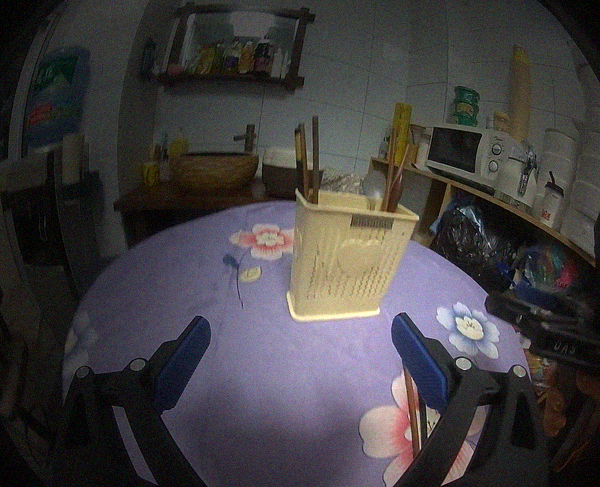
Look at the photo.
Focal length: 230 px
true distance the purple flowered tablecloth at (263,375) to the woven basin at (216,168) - 727 mm
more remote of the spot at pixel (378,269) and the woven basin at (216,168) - the woven basin at (216,168)
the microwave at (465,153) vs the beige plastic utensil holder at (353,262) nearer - the beige plastic utensil holder
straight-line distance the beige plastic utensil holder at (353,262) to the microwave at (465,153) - 911 mm
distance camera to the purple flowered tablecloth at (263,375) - 210 mm
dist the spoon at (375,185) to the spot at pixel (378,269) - 112 mm
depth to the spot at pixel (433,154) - 928 mm
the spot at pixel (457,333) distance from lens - 285 mm
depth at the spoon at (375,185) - 287 mm
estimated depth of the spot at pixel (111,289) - 264 mm
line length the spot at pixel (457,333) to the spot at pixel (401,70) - 1579 mm
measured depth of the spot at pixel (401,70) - 1047 mm
